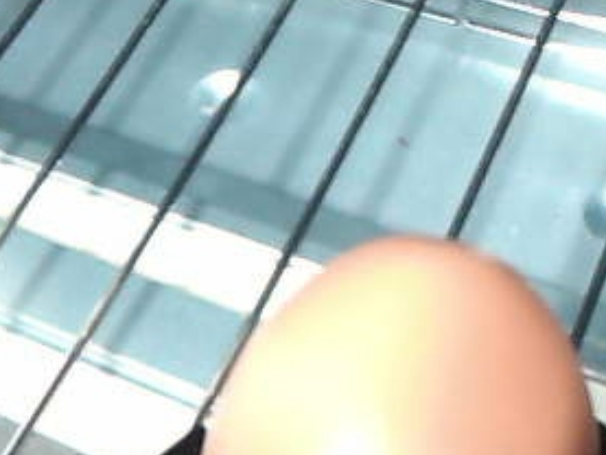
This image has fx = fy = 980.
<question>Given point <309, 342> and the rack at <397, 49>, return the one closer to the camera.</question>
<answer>point <309, 342></answer>
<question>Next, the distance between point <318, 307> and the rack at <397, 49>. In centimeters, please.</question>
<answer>13.9</answer>
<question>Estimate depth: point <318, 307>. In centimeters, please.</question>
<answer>9.8</answer>
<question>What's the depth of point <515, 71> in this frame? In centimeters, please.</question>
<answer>24.8</answer>
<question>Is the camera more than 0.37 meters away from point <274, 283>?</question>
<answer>no</answer>
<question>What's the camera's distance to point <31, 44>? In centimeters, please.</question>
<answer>27.4</answer>
